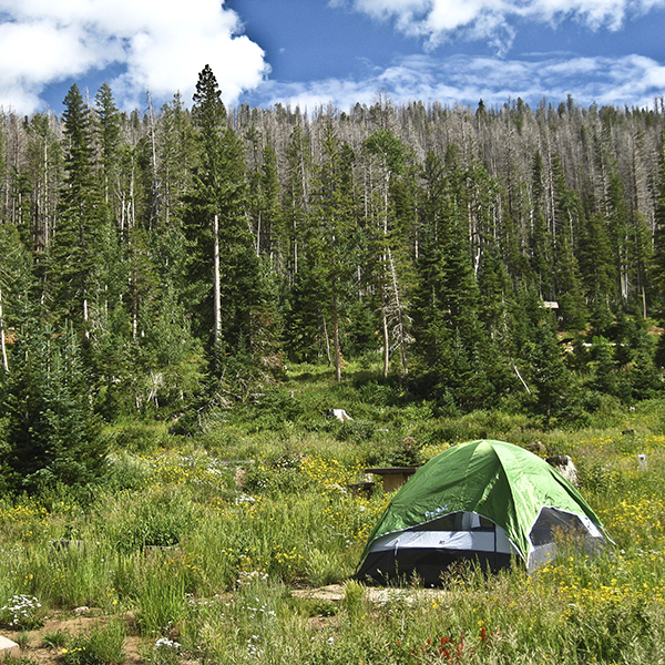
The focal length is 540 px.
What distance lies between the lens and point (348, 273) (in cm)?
3941

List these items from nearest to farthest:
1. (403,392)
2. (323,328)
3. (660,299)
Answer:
(403,392) < (323,328) < (660,299)

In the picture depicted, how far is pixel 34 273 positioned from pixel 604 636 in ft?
152

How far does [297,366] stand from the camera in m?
43.7

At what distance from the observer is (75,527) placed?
984 cm

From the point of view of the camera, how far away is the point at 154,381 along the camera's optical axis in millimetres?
31266

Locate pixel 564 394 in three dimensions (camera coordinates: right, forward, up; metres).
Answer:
(11.37, 26.52, -3.01)

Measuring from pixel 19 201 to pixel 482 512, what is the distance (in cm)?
7636

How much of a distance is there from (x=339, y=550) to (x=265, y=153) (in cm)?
7465

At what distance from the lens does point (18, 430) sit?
519 inches

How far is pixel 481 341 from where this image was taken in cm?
3447

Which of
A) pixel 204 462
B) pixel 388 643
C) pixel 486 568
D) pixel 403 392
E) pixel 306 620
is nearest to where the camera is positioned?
pixel 388 643

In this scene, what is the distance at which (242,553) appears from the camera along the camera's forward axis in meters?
8.12

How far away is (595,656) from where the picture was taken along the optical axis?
4047 millimetres

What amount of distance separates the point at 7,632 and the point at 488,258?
47.2 meters

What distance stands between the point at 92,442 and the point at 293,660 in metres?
10.8

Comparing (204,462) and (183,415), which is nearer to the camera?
(204,462)

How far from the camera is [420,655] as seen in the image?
4.10 meters

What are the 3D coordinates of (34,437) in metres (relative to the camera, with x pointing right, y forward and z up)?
(-7.26, 13.21, -2.56)

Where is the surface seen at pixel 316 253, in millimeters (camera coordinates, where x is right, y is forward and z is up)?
(-1195, 40250, 5891)

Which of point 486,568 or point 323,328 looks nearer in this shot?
point 486,568

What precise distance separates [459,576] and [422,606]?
1440 mm

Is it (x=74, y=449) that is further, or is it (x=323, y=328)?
(x=323, y=328)
